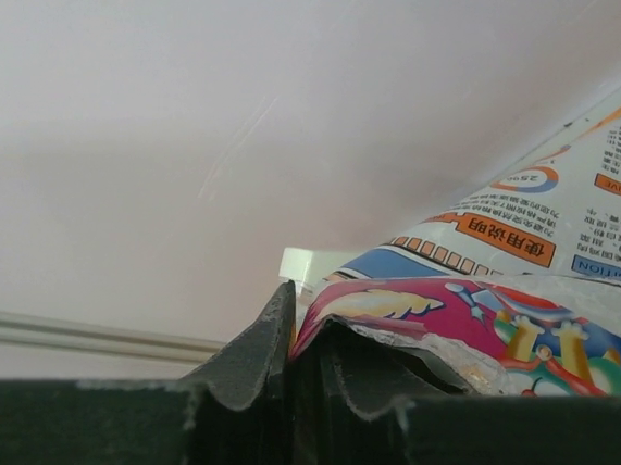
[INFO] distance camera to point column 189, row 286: 581 millimeters
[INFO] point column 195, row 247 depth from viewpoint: 511 millimeters
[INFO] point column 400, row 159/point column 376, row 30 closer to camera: Point column 376, row 30
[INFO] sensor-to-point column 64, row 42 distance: 308 millimeters
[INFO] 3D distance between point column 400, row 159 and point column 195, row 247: 237 millimeters
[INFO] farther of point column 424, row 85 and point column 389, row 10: Point column 424, row 85
